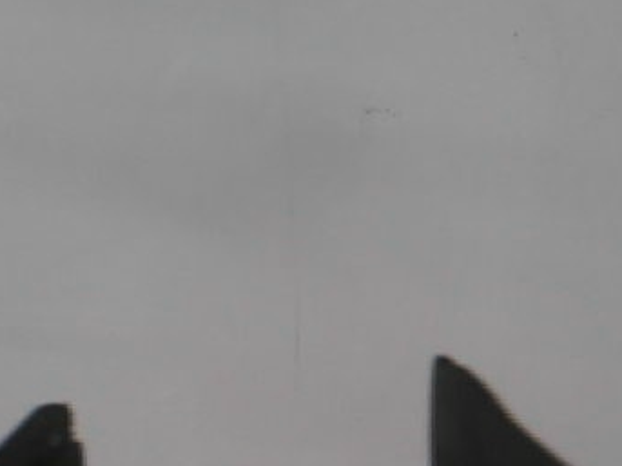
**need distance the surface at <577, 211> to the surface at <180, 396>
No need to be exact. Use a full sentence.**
The surface at <577, 211> and the surface at <180, 396> sit about 17 centimetres from each other.

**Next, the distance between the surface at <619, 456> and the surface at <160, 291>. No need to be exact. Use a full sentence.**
As the crow flies, the surface at <619, 456> to the surface at <160, 291> is 20 centimetres.

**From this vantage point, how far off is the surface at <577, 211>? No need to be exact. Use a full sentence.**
The distance from the camera to the surface at <577, 211> comes out to 34 centimetres.

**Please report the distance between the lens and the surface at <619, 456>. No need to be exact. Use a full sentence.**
The surface at <619, 456> is at a depth of 37 centimetres.

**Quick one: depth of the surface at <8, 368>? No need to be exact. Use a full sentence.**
Seen from the camera, the surface at <8, 368> lies at a depth of 36 centimetres.

